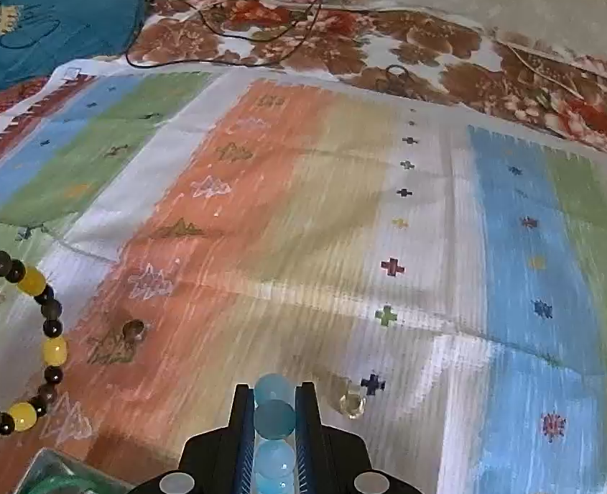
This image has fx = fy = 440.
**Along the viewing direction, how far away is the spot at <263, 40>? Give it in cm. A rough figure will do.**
I'd estimate 76cm.

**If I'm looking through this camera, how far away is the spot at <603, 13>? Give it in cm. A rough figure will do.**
Its depth is about 66cm.

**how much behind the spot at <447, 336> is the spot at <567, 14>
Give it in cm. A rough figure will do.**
Close to 39cm.

